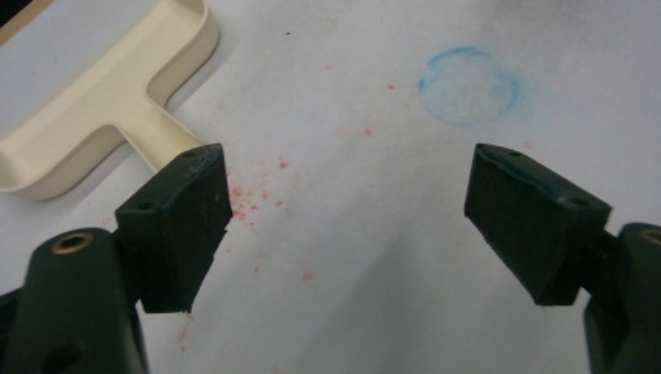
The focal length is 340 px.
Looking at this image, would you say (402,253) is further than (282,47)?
No

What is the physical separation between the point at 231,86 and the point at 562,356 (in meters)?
0.208

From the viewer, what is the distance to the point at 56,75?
27.0 cm

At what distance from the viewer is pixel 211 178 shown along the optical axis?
9.8 cm

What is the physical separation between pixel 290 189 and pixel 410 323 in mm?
81

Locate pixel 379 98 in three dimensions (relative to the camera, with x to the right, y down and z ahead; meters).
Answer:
(0.025, -0.046, 0.177)

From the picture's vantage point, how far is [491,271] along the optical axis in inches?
5.08

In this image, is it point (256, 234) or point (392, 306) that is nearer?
point (392, 306)

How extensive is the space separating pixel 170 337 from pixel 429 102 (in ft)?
0.539

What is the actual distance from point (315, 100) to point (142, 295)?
0.136 metres

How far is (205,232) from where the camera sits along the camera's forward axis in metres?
0.092

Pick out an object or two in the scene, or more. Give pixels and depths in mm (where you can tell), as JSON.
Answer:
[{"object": "faint blue chalk ring", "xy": [470, 86]}, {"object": "cream plastic dustpan", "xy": [100, 94], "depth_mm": 242}]

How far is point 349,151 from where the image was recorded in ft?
0.550

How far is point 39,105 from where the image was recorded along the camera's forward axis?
0.251 meters

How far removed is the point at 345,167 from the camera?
16.5 centimetres

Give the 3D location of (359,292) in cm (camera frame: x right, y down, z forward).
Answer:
(1.2, 4.3, 13.9)

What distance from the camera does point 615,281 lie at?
64 millimetres
